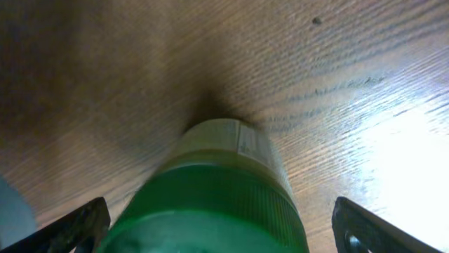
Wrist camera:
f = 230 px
**Question:** In the wrist view, how should the gripper be shifted to sit in line with the green lid at (x=210, y=204)? Roughly is fine. Answer in a sentence.
**Answer:** Adjust 0 centimetres left and 3 centimetres up.

